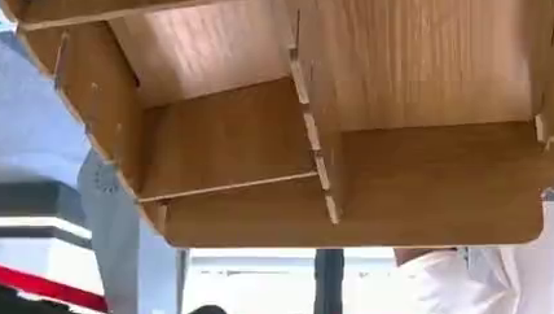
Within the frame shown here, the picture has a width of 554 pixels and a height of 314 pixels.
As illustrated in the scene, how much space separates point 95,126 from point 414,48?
0.146m

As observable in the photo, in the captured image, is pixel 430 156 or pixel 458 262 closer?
pixel 430 156

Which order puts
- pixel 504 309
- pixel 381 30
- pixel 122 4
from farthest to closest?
pixel 504 309, pixel 381 30, pixel 122 4

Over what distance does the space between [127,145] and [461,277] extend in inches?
30.11

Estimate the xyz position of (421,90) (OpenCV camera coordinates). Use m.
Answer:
(0.068, -0.031, 0.264)

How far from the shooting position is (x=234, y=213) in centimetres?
29.5

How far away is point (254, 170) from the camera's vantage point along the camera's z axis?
0.260m

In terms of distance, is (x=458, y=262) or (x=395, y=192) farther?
(x=458, y=262)

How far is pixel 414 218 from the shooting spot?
263mm

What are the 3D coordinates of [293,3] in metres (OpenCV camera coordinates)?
(0.006, -0.053, 0.201)

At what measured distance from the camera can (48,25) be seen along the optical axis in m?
0.212

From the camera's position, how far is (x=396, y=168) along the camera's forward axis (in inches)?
10.84

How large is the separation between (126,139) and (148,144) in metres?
0.014

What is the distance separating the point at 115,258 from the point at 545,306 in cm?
94.5

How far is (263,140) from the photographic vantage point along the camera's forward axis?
0.264 meters

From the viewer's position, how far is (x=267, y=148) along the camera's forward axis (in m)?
0.262

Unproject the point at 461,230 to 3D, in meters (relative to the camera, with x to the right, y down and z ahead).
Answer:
(0.086, 0.034, 0.255)

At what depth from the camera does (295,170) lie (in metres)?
0.252

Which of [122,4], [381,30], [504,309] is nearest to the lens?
[122,4]

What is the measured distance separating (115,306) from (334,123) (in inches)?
45.70

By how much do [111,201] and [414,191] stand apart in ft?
4.033

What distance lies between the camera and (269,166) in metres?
0.258

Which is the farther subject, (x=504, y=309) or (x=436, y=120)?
(x=504, y=309)
